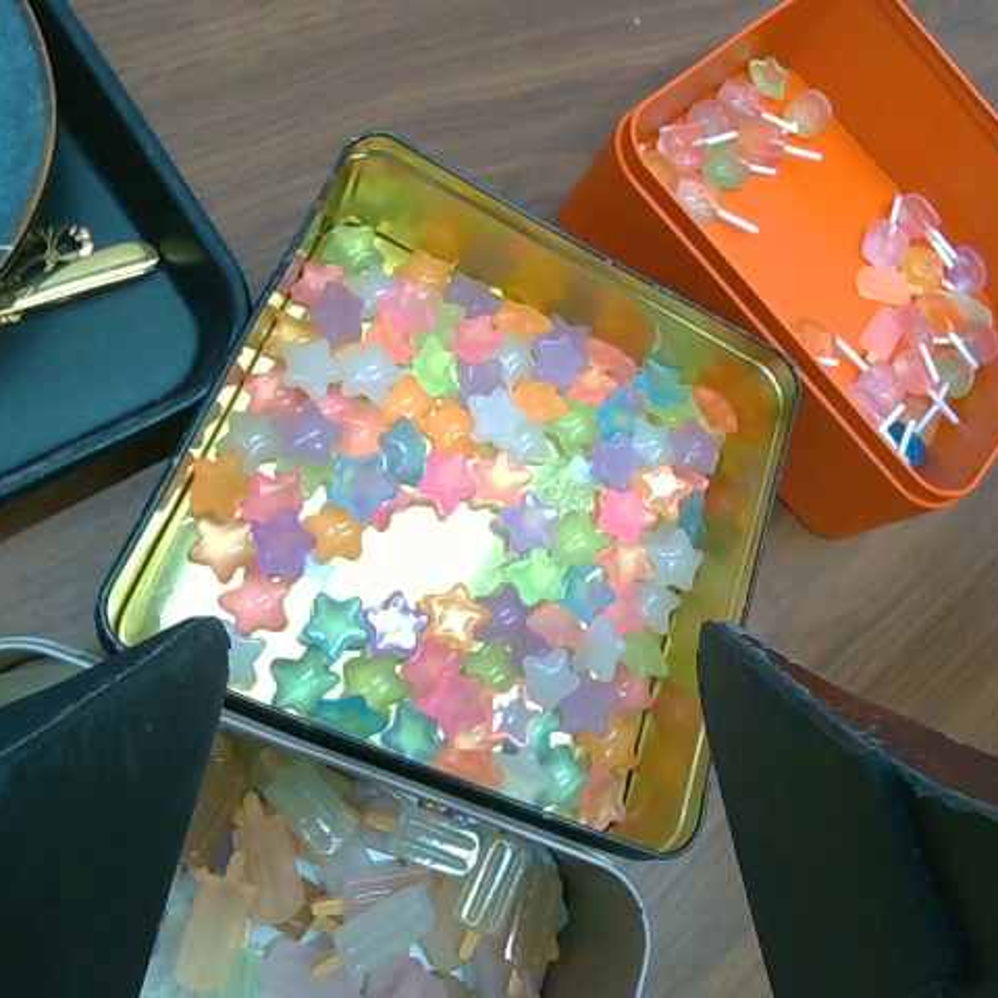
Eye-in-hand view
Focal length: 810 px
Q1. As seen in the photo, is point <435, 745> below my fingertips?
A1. Yes.

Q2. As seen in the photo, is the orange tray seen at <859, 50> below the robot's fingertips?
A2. No.

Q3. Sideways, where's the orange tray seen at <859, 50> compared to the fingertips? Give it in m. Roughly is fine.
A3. Right 0.17 metres.

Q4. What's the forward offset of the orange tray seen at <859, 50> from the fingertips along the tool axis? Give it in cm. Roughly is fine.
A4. Approx. 32 centimetres.

